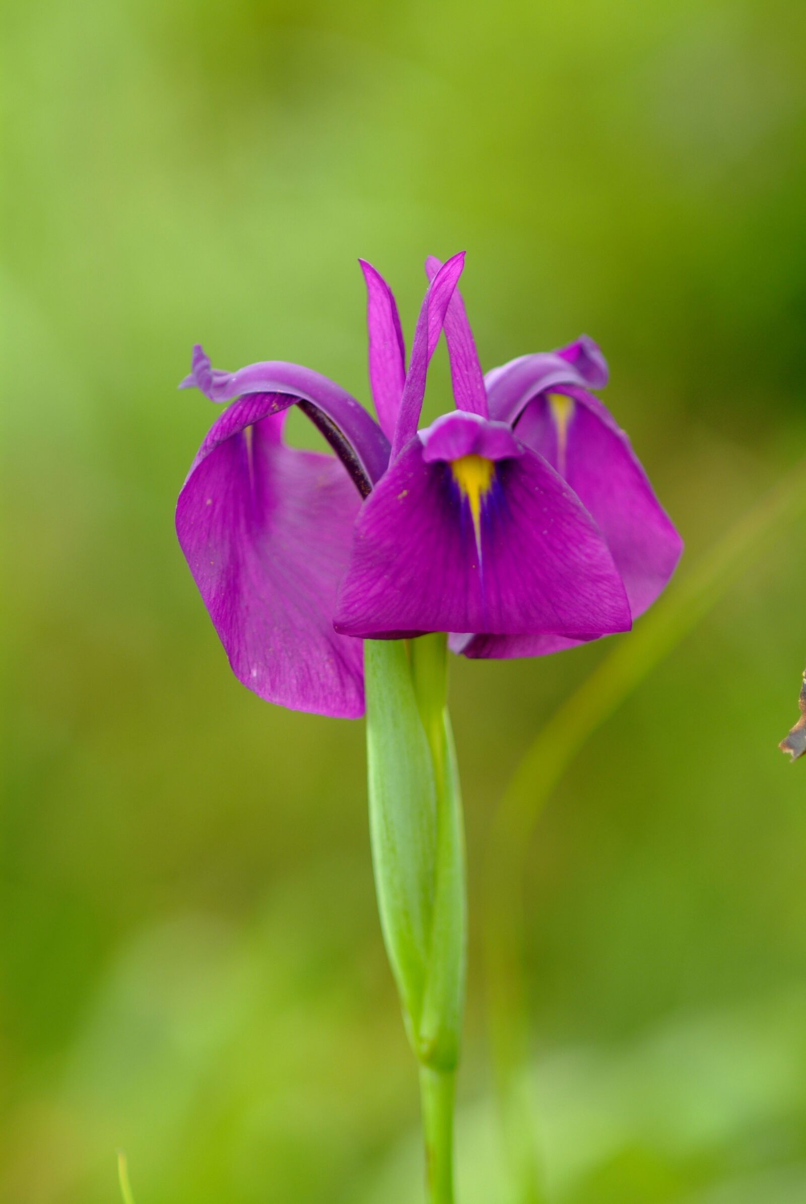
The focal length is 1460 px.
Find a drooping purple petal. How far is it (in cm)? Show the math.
Position in the image: (272, 556)
Endpoints: (236, 402), (311, 710)
Size in the image = √((311 - 236)² + (710 - 402)²) = 317 px
Real size ≈ 5.4 cm
Distance = focal length · real size / size in the image = 1460 · 5.4 / 317 = 24.9 cm
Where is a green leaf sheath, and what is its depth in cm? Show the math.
Position in the image: (418, 837)
Endpoints: (400, 642), (436, 1068)
Size in the image = √((436 - 400)² + (1068 - 642)²) = 428 px
Real size ≈ 6.9 cm
Distance = focal length · real size / size in the image = 1460 · 6.9 / 428 = 23.5 cm
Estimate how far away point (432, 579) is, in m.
0.215
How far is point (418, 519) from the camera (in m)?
0.215
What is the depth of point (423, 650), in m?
0.238
